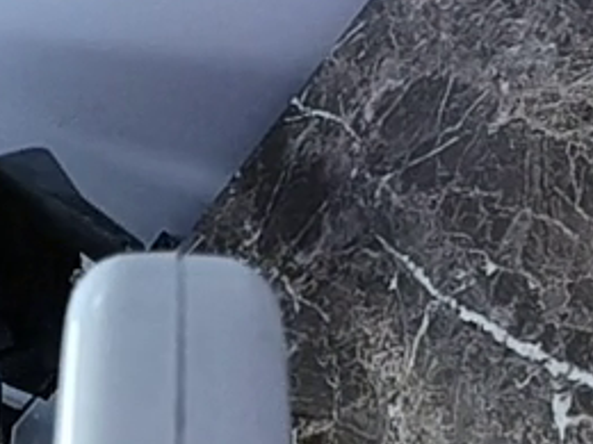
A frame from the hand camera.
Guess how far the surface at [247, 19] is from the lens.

Estimated at 27.4 in.

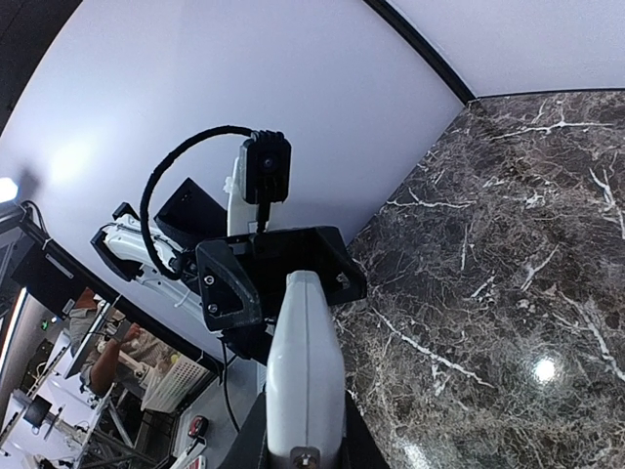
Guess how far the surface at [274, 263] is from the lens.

Estimated at 10.4 in.

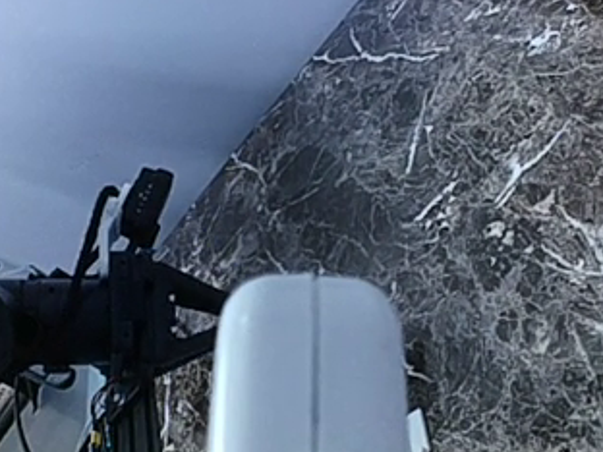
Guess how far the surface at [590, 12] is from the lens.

Estimated at 16.5 in.

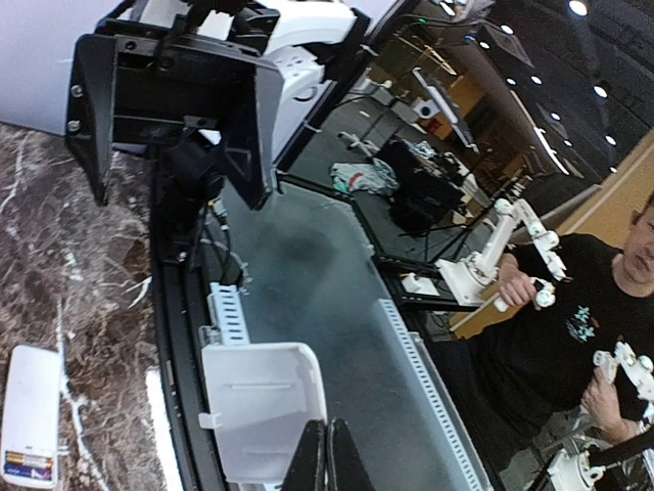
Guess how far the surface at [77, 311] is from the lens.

Estimated at 12.8 in.

